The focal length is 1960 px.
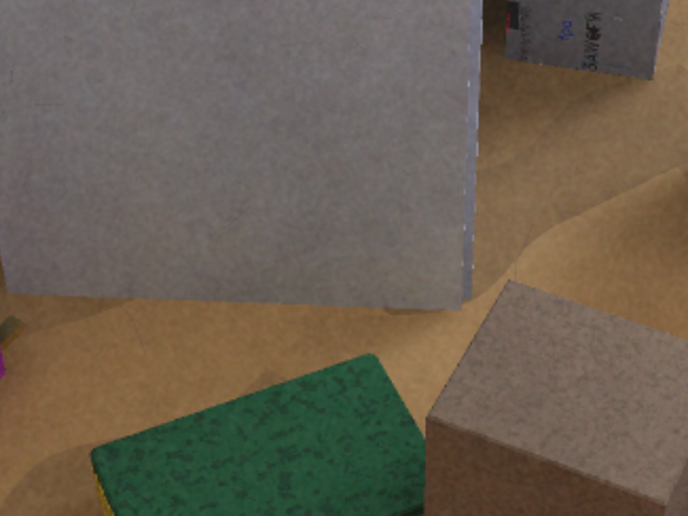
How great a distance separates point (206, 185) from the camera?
691 millimetres

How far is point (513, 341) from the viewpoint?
1.936 ft

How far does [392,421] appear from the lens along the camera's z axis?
0.659 meters

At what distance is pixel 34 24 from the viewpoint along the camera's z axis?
643 mm

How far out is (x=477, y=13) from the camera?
2.075ft

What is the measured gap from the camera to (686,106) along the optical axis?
0.804 m

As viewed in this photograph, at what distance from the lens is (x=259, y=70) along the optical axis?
2.132 feet

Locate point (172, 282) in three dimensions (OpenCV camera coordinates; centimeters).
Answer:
(-6.4, 0.9, 72.9)

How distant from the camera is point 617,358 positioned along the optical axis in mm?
584

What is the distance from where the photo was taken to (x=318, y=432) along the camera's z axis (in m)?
0.657
